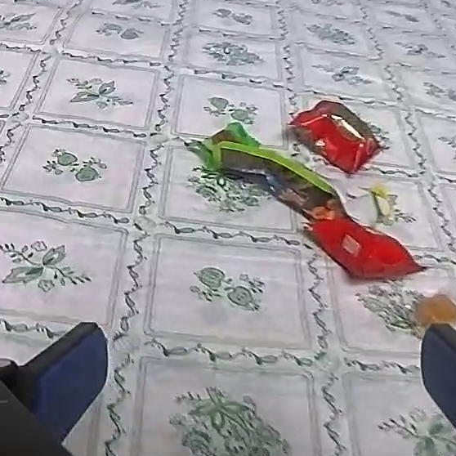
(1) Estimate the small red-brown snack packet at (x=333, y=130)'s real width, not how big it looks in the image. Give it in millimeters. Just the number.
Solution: 38
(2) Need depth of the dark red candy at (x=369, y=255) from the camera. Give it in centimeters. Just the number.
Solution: 33.9
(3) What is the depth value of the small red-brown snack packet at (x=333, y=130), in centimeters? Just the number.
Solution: 43.2
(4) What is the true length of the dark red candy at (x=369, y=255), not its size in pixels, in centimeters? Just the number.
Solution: 6.6
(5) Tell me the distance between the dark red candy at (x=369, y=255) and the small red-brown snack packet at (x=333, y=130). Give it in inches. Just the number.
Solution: 4.8
